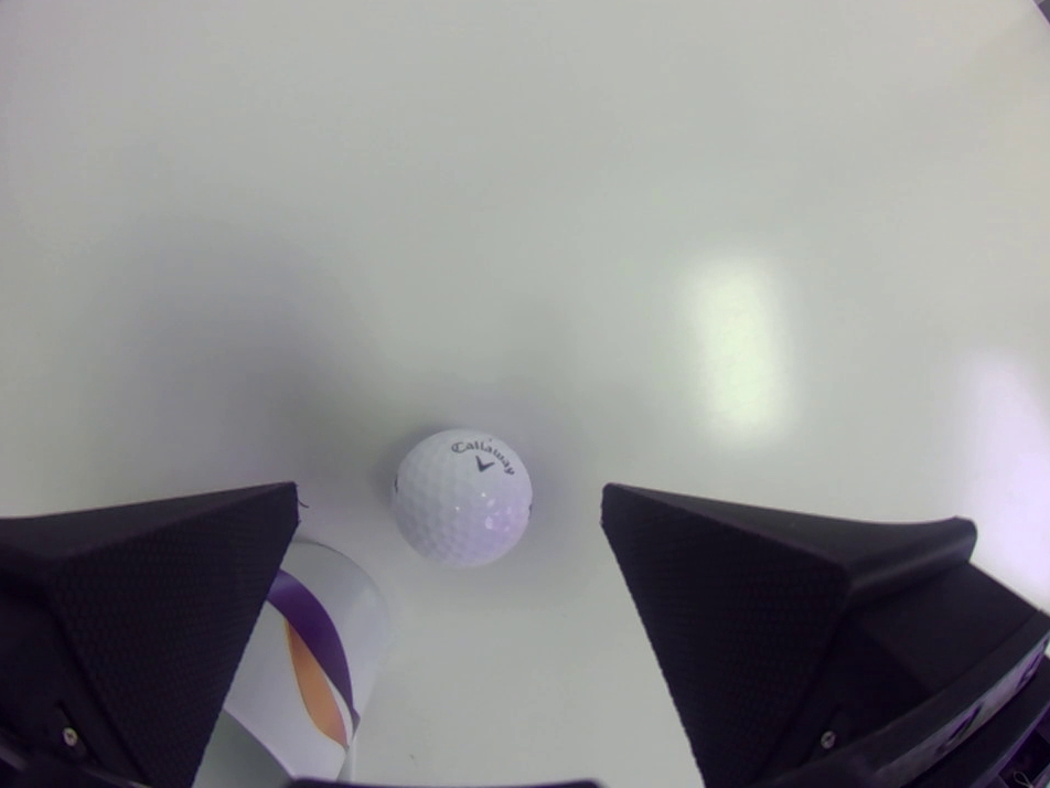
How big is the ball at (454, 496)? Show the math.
True size ≈ 4.1 cm
Edge pixels: (393, 484), (530, 512)
Size in pixels = √((530 - 393)² + (512 - 484)²) = 140 px
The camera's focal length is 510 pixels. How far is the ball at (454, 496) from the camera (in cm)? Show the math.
Distance from the camera = focal length · true size / size in pixels = 510 · 4.1 / 140 = 14.9 cm
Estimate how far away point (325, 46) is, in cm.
17.4
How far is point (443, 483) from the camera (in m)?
0.139
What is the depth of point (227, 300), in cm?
18.6
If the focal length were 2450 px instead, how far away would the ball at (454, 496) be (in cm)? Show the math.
Distance from the camera = focal length · true size / size in pixels = 2450 · 4.1 / 140 = 71.8 cm
